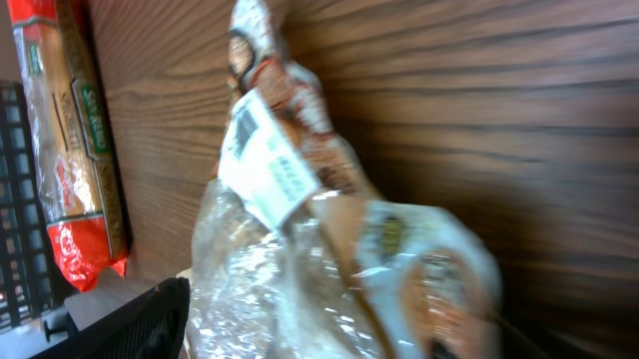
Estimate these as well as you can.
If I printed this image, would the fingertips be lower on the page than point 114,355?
no
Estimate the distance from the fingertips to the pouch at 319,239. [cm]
1.9
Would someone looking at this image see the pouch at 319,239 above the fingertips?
yes
